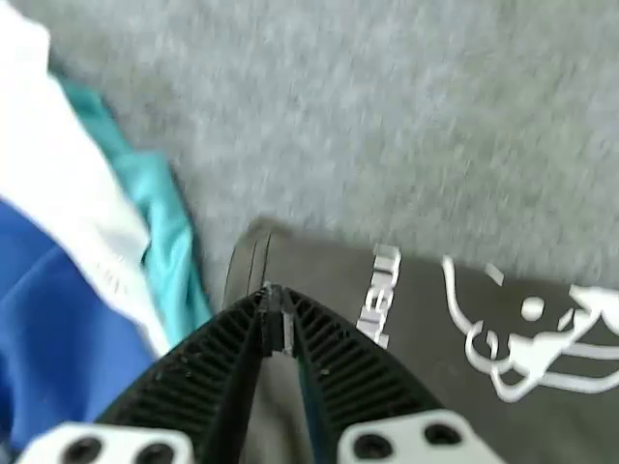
1. Calculate the distance from the spot at pixel x=598, y=323 to the spot at pixel x=55, y=118. In mm, please.
289 mm.
2. How far back from the lens is the spot at pixel x=175, y=77 in mm?
218 mm.
3. Please report the distance between the lens and the spot at pixel x=479, y=55. In mm, please.
224 mm.
4. Relative to the camera, is the spot at pixel x=320, y=418 farther off than the spot at pixel x=406, y=208?
No.
5. How far back from the lens is the spot at pixel x=55, y=118 in mm?
207 mm.
